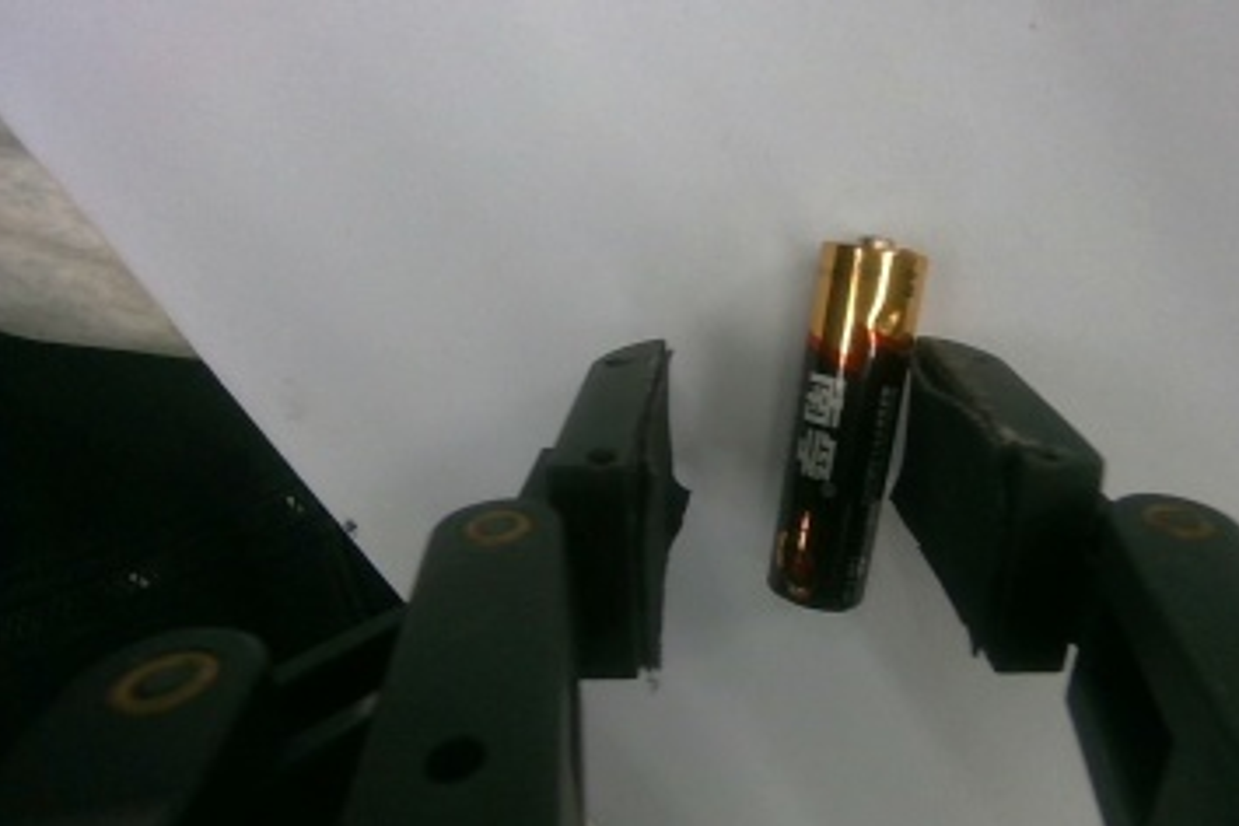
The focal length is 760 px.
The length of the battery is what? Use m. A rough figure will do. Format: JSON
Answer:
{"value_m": 0.05}
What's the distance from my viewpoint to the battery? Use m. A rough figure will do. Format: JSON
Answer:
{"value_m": 0.10}
